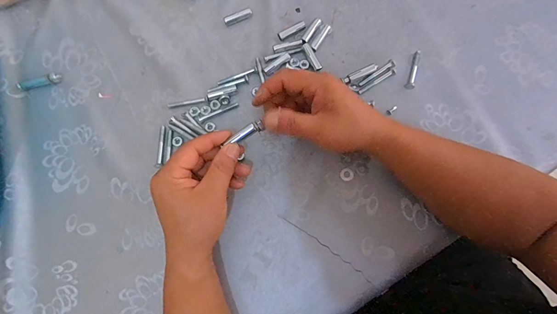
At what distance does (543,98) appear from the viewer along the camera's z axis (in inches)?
16.71

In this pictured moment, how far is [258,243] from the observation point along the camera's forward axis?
388 millimetres

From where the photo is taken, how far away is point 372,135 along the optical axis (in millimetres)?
324

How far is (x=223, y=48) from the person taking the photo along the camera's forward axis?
1.452ft

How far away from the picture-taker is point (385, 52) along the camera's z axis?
1.444 ft

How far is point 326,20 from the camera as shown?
450 millimetres

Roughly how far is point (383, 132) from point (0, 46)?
52.3 centimetres

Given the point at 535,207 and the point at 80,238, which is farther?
the point at 80,238

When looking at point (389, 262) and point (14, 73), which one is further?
point (14, 73)

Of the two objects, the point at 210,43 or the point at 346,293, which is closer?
the point at 346,293

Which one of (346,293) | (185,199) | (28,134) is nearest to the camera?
(185,199)

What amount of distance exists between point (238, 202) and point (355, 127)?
0.564 ft

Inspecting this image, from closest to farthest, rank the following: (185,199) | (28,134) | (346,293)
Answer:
1. (185,199)
2. (346,293)
3. (28,134)

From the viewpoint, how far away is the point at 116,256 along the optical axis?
389 millimetres

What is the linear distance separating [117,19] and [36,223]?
0.963ft

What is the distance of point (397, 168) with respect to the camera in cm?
35.3

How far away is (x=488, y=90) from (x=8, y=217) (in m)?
0.636

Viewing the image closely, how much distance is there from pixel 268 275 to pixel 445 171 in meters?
0.231

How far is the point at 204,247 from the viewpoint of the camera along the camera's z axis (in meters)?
0.311

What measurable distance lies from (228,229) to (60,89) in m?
0.298

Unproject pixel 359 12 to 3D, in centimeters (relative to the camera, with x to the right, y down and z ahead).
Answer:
(11.5, -20.4, 45.3)

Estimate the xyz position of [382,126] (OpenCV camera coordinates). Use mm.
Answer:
(107, -31, 329)

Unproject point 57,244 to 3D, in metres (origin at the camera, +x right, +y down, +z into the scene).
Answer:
(-0.271, 0.107, 0.393)
